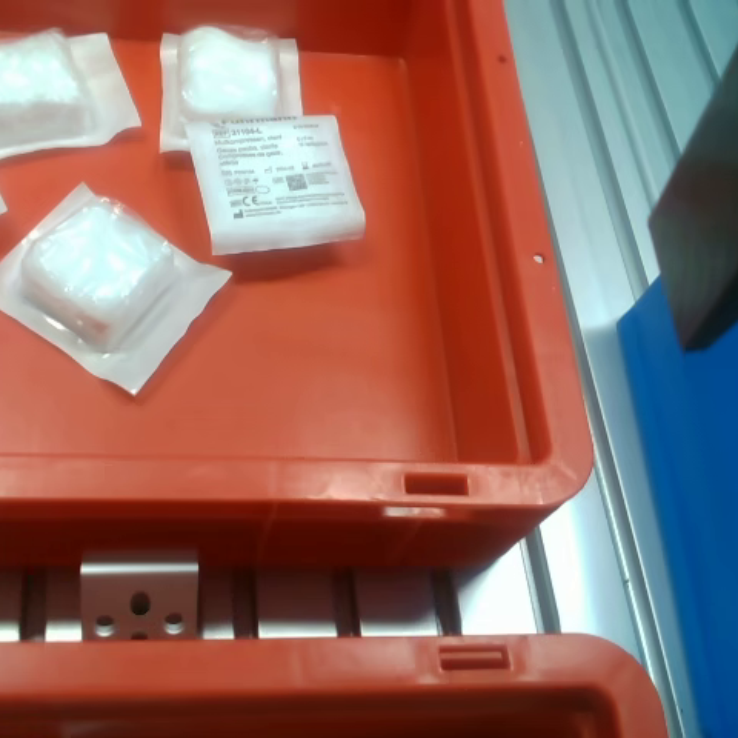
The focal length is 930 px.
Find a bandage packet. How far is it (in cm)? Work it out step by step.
Pixel: (91, 280)
Edges: (59, 348), (145, 223)
Size in pixels = sqrt((145 - 59)^2 + (348 - 223)^2) = 152 px
Physical size ≈ 6.5 cm
Depth = focal length * physical size / size in pixels = 930 * 6.5 / 152 = 39.8 cm
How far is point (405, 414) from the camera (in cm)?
40.8
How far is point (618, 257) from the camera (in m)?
0.47
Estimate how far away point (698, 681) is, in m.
0.37
